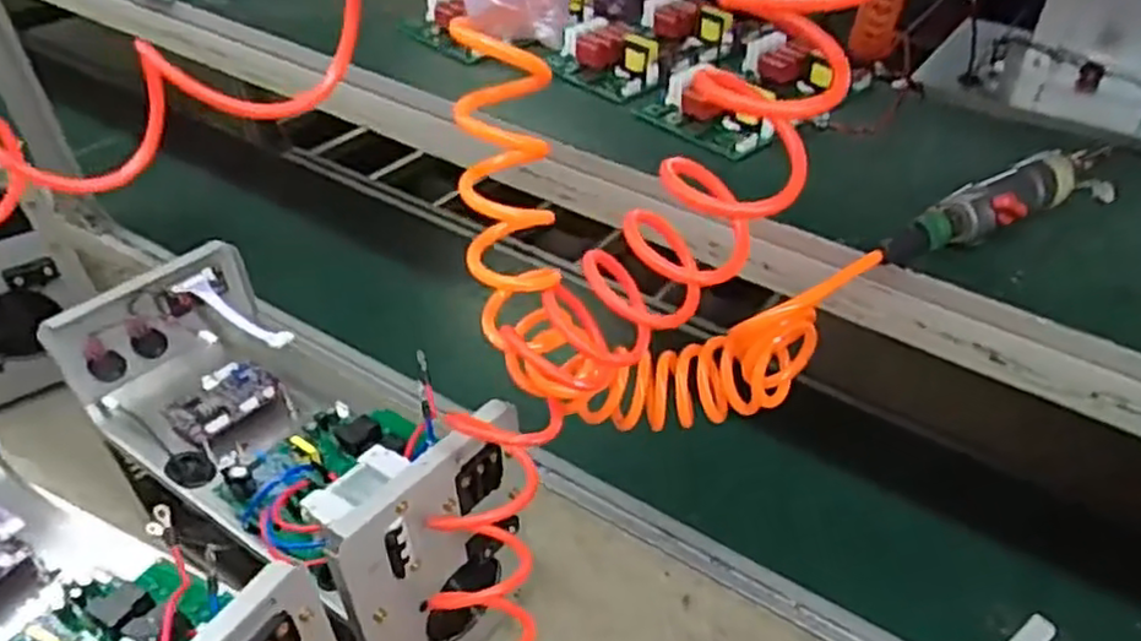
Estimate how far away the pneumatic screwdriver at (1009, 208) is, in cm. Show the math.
Edges: (880, 258), (1113, 184)
True size across the view ≈ 18.5 cm
Size in pixels = √((1113 - 880)² + (258 - 184)²) = 244 px
Focal length ≈ 810 px
Distance from the camera = focal length × true size / size in pixels = 810 × 18.5 / 244 = 61.4 cm
